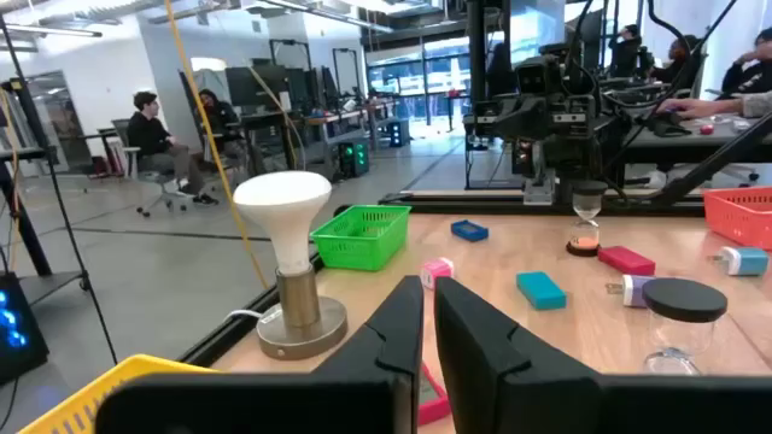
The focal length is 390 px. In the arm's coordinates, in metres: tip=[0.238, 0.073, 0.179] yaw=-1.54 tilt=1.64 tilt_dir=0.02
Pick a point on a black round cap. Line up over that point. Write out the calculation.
Black round cap: pixel (684, 300)
Where the gripper would land: below the picture
Offset right in the picture ≈ 0.171 m
Offset up in the picture ≈ 0.126 m
Picture right, in the arm's axes = (cos(yaw), sin(yaw)) = (cos(-1.54), sin(-1.54)) = (0.031, -1.000)
Picture up, in the arm's axes = (-sin(yaw), cos(yaw)) = (1.000, 0.031)
Move = offset right × picture right + offset up × picture up = 0.171 × (0.031, -1.000) + 0.126 × (1.000, 0.031) = (0.131, -0.167) m
New position = tip + move = (0.238, 0.073) + (0.131, -0.167) = (0.369, -0.094) m
Distance to move = √(0.131² + (-0.167)²) = 0.212 m
Lined up before the move (within 0.02 m)? 0.212 ≥ 0.02, so no
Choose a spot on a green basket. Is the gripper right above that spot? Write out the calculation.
Green basket: pixel (360, 239)
Where the gripper would land: below the picture
Offset right in the picture ≈ -0.066 m
Offset up in the picture ≈ 0.416 m
Picture right, in the arm's axes = (cos(yaw), sin(yaw)) = (cos(-1.54), sin(-1.54)) = (0.031, -1.000)
Picture up, in the arm's axes = (-sin(yaw), cos(yaw)) = (1.000, 0.031)
Move = offset right × picture right + offset up × picture up = -0.066 × (0.031, -1.000) + 0.416 × (1.000, 0.031) = (0.414, 0.079) m
New position = tip + move = (0.238, 0.073) + (0.414, 0.079) = (0.652, 0.152) m
Distance to move = √(0.414² + 0.079²) = 0.421 m
Lined up (within 0.02 m)? 0.421 ≥ 0.02, so no
